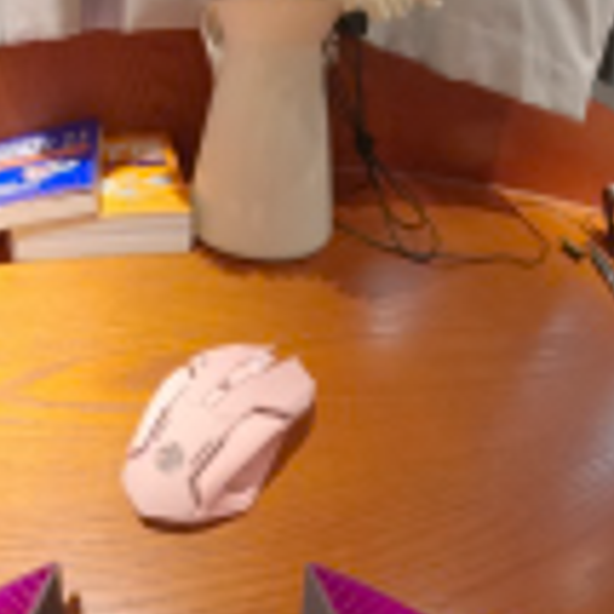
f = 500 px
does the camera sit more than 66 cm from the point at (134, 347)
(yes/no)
No.
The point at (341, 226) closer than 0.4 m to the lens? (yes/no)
No.
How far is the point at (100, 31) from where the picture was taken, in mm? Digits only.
450
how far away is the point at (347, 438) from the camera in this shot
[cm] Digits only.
27.7
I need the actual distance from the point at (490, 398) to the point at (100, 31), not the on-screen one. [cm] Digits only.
50.4
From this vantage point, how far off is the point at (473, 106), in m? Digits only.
0.642
